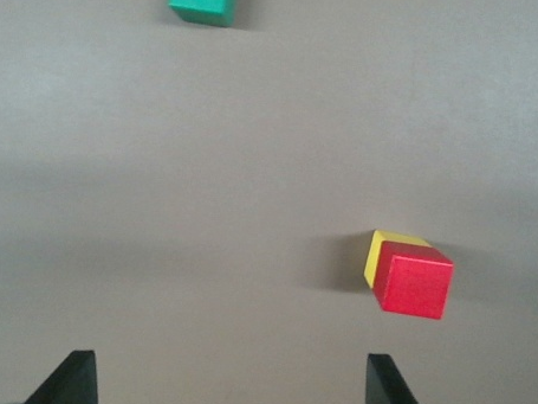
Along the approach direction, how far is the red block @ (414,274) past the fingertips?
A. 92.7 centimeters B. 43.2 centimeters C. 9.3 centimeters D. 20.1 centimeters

D.

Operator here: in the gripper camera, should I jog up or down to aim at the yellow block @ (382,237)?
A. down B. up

B.

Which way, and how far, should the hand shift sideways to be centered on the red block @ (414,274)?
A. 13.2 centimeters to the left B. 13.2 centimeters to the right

B.

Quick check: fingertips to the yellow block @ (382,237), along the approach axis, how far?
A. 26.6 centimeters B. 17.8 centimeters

A.

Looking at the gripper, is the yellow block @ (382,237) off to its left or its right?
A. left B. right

B.

